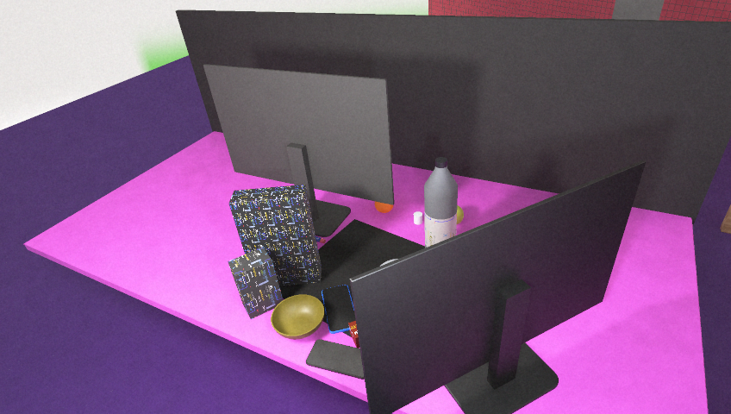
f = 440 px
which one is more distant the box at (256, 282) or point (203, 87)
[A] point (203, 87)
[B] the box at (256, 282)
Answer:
[A]
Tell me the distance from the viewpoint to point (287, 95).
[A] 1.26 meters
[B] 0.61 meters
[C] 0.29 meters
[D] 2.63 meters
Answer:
[A]
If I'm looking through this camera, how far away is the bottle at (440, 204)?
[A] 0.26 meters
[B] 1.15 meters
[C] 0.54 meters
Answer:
[B]
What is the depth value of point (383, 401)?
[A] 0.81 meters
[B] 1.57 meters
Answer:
[A]
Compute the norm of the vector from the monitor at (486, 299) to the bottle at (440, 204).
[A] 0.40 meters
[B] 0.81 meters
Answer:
[A]
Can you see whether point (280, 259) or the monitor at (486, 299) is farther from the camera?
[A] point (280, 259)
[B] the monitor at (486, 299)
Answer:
[A]
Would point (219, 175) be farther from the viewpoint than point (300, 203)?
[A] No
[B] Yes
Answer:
[B]
